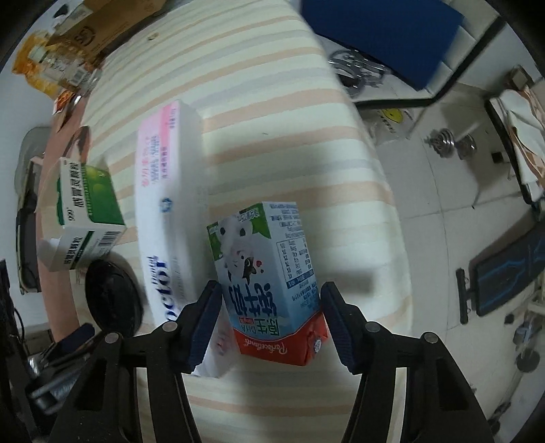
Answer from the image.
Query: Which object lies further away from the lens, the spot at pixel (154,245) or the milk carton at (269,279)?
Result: Of the spot at pixel (154,245) and the milk carton at (269,279), the one farther from the camera is the spot at pixel (154,245).
